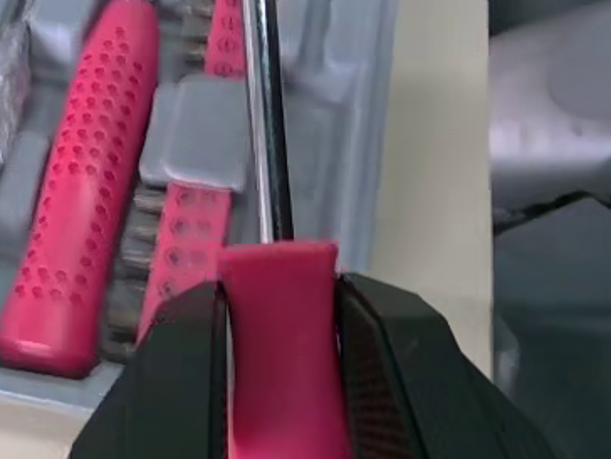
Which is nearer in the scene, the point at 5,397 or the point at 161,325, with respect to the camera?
the point at 161,325

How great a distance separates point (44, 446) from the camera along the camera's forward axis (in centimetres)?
15.4

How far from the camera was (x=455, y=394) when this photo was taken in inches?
2.64

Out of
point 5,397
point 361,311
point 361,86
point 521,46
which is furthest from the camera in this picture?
point 521,46

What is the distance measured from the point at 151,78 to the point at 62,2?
34 mm

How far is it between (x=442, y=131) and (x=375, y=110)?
0.033 meters

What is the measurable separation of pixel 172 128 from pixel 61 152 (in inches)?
1.14

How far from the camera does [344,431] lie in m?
0.094

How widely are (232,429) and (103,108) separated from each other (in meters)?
0.102

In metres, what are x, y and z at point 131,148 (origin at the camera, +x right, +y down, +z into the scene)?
(-0.045, -0.021, 0.168)

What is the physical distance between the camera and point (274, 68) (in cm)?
11.1

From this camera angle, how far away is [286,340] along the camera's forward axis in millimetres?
94

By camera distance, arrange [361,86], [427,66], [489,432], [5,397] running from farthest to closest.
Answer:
[427,66] → [361,86] → [5,397] → [489,432]

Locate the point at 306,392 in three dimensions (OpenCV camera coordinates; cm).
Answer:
(0.0, 2.3, 9.3)

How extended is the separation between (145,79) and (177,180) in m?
0.032

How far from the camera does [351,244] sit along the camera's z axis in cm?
16.1

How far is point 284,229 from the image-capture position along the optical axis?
10.4 centimetres

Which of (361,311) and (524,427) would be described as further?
(361,311)

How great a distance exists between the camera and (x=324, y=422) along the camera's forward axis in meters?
0.093

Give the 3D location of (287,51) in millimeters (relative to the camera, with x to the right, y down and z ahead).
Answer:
(-5, -49, 185)

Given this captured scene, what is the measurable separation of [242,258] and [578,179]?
0.875 feet

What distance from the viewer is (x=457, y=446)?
62 mm

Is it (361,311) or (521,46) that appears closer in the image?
(361,311)
